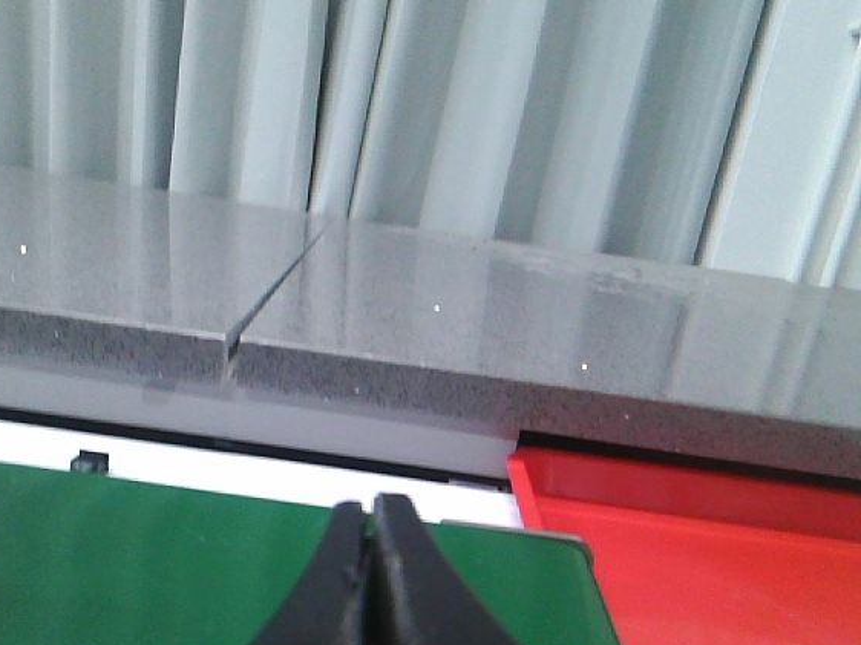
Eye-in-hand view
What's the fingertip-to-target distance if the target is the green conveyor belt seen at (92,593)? 9.1 in in a straight line.
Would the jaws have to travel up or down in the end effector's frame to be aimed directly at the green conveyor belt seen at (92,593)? Shift down.
